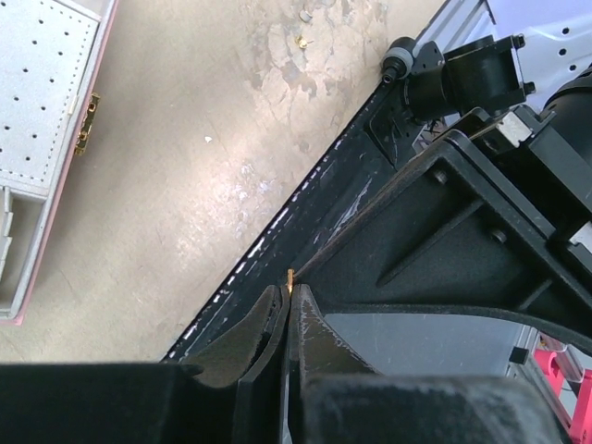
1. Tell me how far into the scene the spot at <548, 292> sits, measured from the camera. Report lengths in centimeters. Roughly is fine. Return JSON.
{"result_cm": 14}
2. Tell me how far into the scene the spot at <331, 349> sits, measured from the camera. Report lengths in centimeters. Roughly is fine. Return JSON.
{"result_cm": 8}
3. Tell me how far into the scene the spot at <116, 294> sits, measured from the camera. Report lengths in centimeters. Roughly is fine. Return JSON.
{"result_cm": 30}
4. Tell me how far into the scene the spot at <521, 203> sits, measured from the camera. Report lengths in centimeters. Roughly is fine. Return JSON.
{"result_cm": 13}
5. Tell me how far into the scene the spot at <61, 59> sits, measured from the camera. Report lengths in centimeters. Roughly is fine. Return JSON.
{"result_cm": 22}
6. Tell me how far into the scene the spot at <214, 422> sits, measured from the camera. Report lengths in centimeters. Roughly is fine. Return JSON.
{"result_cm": 4}
